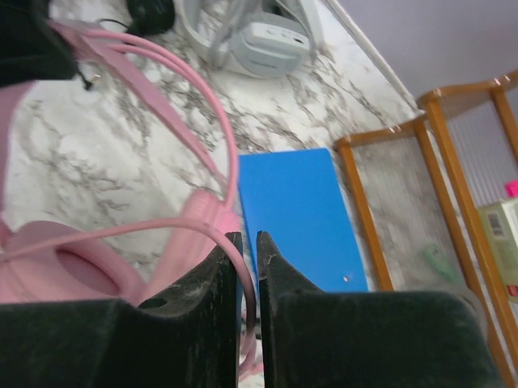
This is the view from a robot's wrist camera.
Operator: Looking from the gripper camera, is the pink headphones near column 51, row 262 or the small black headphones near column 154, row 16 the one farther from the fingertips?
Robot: The small black headphones.
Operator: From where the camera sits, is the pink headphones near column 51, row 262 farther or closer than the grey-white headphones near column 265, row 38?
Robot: Closer.
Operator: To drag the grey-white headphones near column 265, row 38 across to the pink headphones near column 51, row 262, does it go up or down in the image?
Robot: Down.
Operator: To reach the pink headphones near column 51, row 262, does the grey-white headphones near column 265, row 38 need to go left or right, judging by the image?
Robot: Left.
